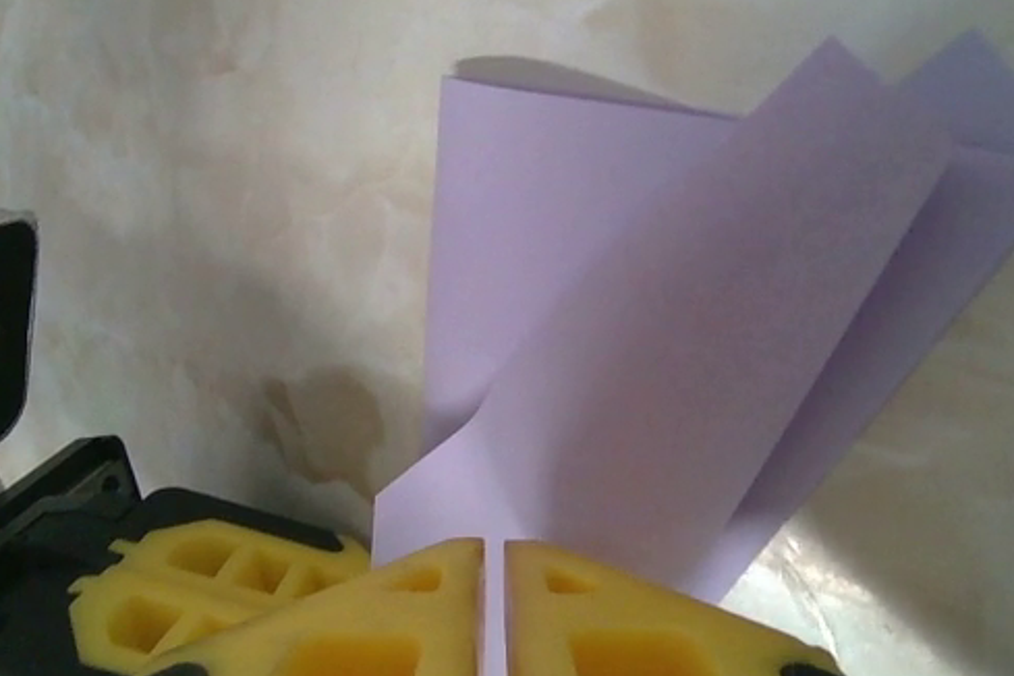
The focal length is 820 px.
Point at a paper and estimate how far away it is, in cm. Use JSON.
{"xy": [683, 303], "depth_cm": 10.0}
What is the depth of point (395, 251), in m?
0.140
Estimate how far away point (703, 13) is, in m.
0.095
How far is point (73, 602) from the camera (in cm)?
12.9
